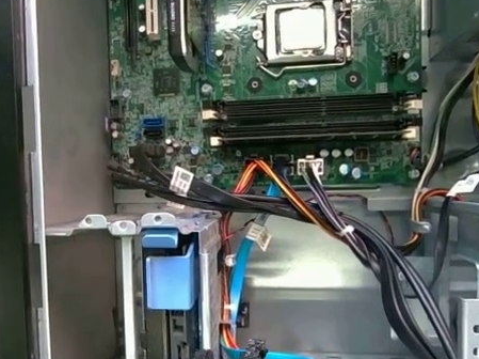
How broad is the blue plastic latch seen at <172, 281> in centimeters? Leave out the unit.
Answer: 2.5
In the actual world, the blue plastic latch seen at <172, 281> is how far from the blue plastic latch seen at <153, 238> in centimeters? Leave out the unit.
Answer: 2.3
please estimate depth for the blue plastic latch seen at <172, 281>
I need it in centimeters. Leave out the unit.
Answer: 20.7
